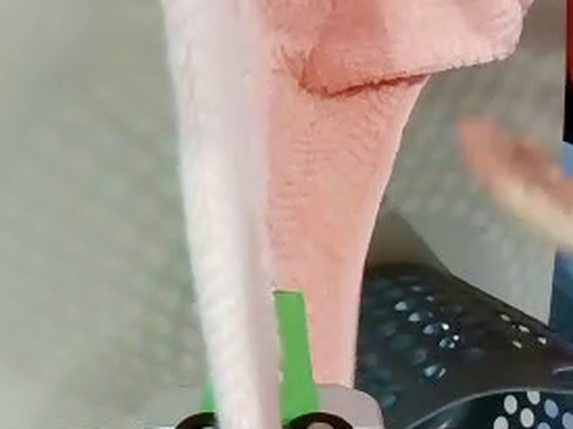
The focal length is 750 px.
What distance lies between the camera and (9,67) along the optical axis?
427 mm

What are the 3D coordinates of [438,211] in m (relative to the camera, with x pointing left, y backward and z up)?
(-0.111, -0.543, 0.001)

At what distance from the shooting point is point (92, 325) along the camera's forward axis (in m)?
0.50

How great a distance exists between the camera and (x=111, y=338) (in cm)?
50.5

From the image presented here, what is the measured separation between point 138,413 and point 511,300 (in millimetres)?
304

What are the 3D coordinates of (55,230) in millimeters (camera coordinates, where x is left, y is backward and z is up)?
(148, -468, -11)

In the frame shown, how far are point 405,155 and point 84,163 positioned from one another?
218mm

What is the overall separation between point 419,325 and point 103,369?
22.5cm

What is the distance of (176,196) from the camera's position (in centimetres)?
48.3

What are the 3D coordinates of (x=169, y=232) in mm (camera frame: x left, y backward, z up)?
(76, -490, -12)

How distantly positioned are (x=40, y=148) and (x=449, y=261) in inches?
12.03

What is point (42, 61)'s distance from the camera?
432mm

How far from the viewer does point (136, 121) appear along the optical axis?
1.508ft

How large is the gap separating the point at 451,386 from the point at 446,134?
225 millimetres

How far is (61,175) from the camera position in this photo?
1.502ft

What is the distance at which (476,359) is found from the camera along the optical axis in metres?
0.37

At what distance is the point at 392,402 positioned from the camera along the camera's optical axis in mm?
371
